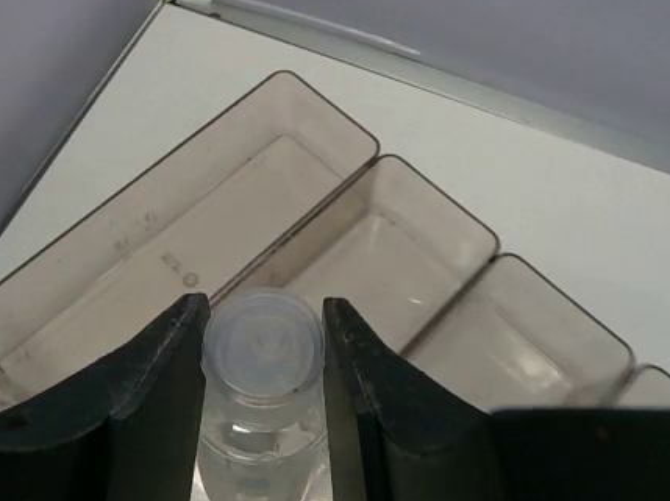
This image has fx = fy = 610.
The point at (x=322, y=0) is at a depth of 446 millimeters.
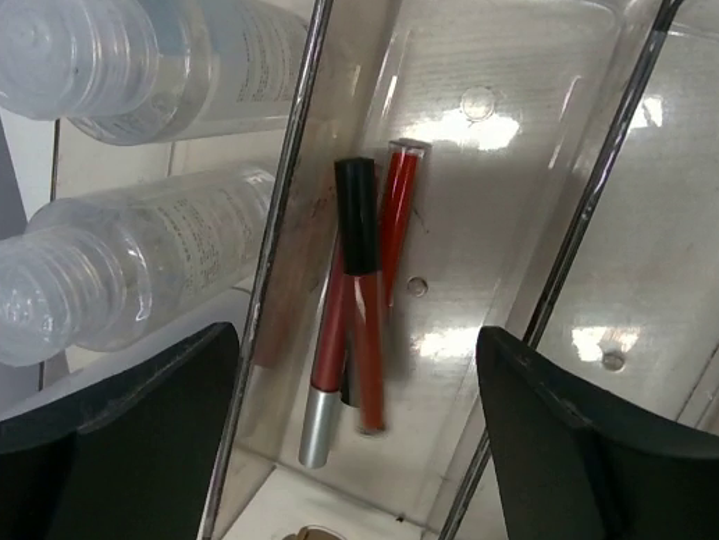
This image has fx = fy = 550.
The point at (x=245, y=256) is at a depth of 176 millimeters.
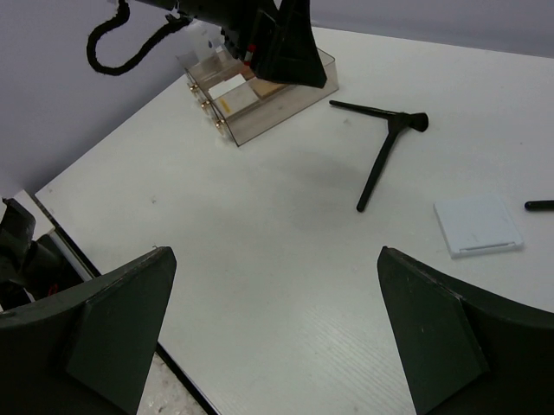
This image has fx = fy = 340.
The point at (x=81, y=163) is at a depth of 728 millimeters.
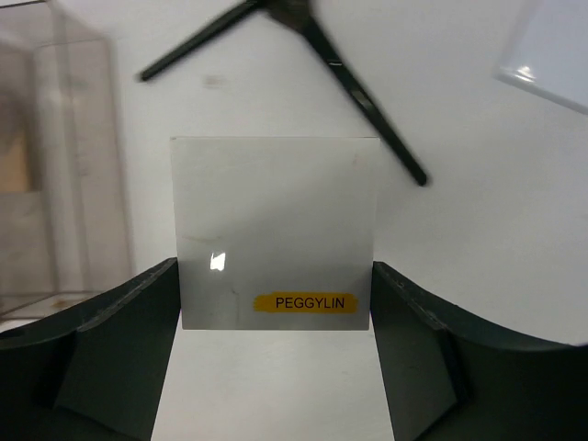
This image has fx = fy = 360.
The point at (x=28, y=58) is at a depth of 305 millimeters.
